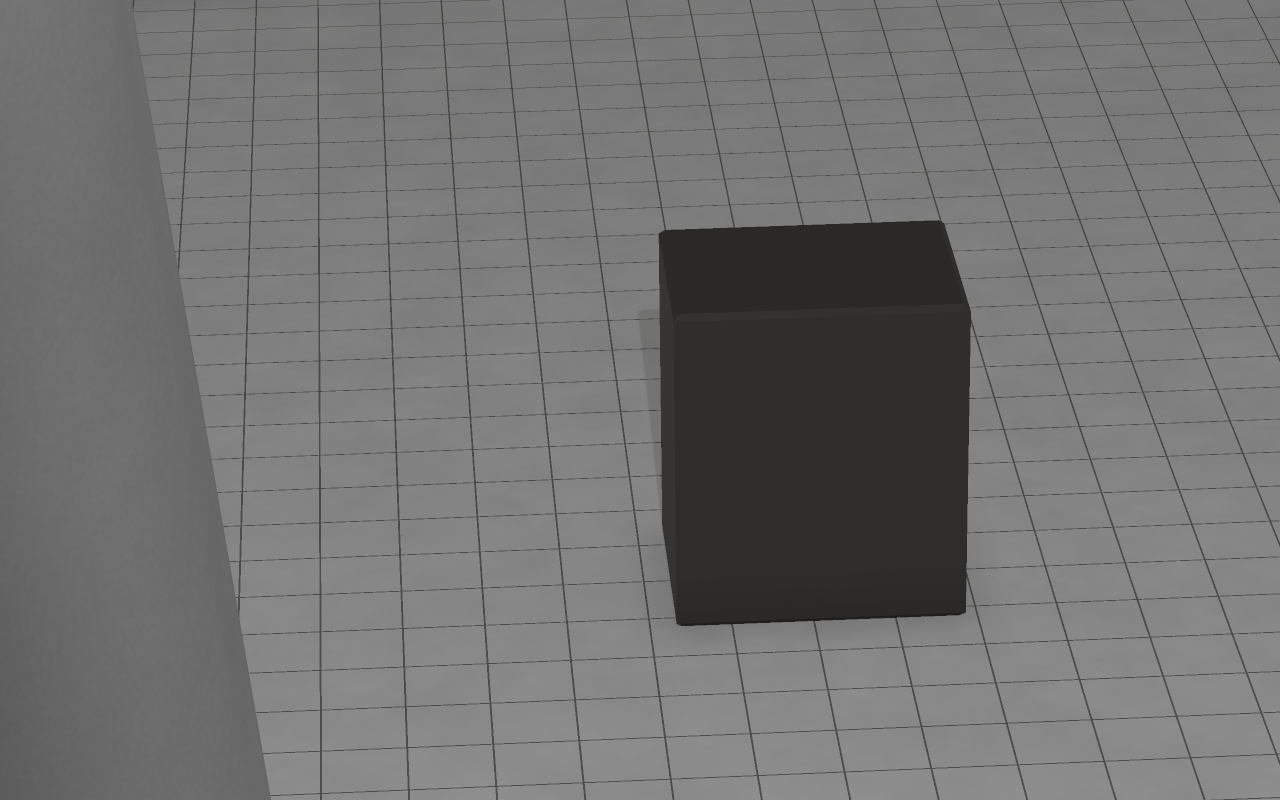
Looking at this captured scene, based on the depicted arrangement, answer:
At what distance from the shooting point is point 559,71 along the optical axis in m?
4.18

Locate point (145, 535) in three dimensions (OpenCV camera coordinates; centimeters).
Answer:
(-6.0, 1.6, 59.3)

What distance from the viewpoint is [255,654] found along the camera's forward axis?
321.8cm

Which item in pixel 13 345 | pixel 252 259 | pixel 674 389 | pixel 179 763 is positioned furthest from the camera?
pixel 252 259

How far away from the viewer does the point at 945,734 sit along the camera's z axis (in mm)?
3108

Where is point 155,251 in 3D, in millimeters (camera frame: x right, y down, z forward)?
(-58, -18, 588)

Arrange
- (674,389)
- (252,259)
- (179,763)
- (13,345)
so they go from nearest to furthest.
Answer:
(13,345), (179,763), (674,389), (252,259)

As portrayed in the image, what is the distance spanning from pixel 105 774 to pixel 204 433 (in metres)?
0.05

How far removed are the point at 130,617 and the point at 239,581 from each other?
2.73 meters

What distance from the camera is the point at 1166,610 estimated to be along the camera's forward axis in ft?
10.69

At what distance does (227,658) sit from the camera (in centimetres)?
61.7

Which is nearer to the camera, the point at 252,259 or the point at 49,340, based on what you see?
the point at 49,340

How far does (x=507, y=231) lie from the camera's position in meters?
3.86

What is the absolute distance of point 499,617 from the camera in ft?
10.70

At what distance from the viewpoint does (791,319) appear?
315.4cm

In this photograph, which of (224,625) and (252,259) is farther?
(252,259)

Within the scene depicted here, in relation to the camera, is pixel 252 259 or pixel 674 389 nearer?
pixel 674 389

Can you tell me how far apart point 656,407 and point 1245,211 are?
0.59 meters

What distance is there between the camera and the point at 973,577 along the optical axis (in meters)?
3.31

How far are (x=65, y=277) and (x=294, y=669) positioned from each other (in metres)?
2.64

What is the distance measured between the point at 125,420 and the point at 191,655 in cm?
3.7

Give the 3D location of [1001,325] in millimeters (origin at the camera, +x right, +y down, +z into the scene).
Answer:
(272, -56, 3684)

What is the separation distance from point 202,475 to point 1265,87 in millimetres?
3572
